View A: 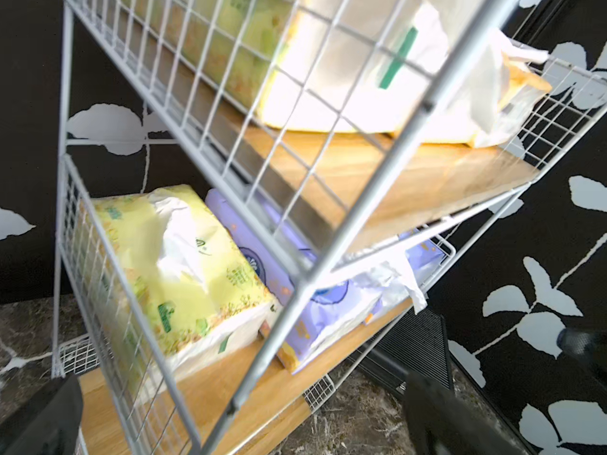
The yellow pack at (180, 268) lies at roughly 179 mm from the camera.
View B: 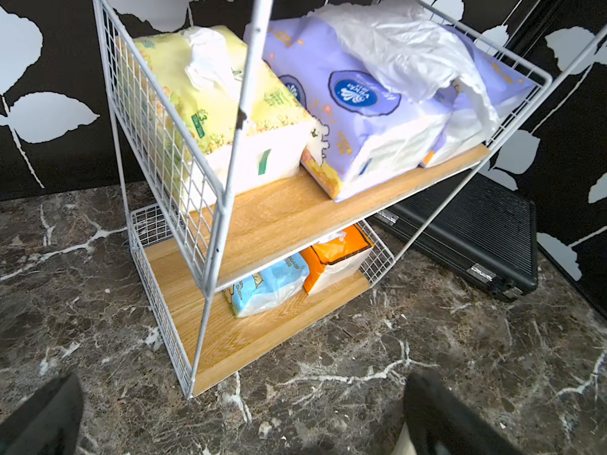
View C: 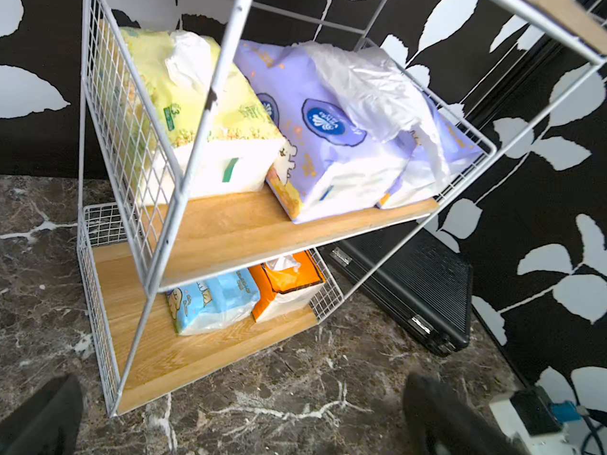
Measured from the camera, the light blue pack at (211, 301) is 371 mm away.
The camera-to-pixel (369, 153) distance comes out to 213 mm.
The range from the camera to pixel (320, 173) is 198 mm.
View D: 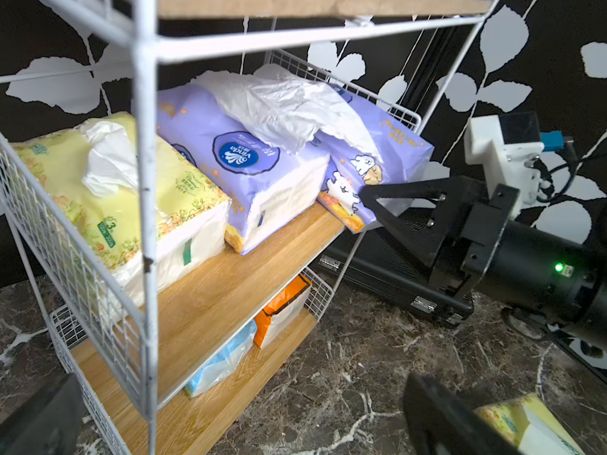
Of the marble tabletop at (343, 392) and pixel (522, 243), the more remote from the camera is the marble tabletop at (343, 392).
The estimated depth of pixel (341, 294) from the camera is 576 mm.
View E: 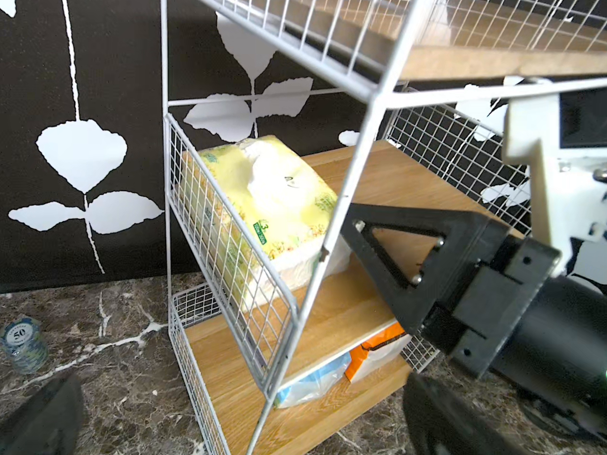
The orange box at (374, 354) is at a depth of 420 mm.
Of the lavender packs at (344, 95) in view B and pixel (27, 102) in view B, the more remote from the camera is pixel (27, 102) in view B.
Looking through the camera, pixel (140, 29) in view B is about 350 mm away.
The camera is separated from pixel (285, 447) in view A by 453 mm.
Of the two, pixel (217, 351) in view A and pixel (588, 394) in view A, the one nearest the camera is pixel (217, 351) in view A.
